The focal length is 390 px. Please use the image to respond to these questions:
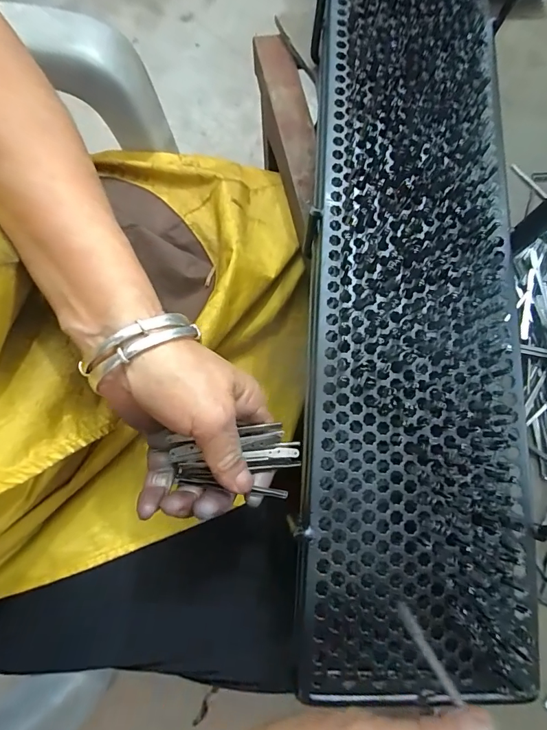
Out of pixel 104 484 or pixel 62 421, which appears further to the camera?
pixel 104 484

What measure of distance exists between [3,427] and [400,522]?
0.799ft

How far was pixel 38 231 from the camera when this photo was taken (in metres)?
0.21

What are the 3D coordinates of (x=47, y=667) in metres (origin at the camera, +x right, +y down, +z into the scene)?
(-0.168, 0.229, 0.316)

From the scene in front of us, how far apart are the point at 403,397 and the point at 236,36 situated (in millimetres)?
1165

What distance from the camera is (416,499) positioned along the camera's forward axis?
235 millimetres

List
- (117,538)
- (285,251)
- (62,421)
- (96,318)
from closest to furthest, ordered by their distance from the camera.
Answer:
1. (96,318)
2. (62,421)
3. (117,538)
4. (285,251)

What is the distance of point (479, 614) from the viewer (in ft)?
0.72

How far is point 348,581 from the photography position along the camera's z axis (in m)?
0.23

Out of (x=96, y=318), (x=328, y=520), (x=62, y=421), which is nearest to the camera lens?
(x=96, y=318)

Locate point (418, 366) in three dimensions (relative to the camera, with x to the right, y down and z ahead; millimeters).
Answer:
(98, 1, 252)

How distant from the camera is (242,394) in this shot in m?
0.23

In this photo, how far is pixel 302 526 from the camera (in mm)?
238

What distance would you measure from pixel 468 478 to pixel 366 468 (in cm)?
6.5

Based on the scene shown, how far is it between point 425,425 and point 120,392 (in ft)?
0.60

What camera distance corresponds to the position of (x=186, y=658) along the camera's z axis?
309 mm

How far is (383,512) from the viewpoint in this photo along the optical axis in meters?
0.23

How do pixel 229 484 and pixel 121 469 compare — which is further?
pixel 121 469

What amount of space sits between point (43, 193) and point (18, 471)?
0.16m

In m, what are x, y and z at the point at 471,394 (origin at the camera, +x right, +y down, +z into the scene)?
(0.132, 0.019, 0.246)

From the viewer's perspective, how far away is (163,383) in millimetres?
199

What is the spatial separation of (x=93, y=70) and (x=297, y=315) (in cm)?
26.8
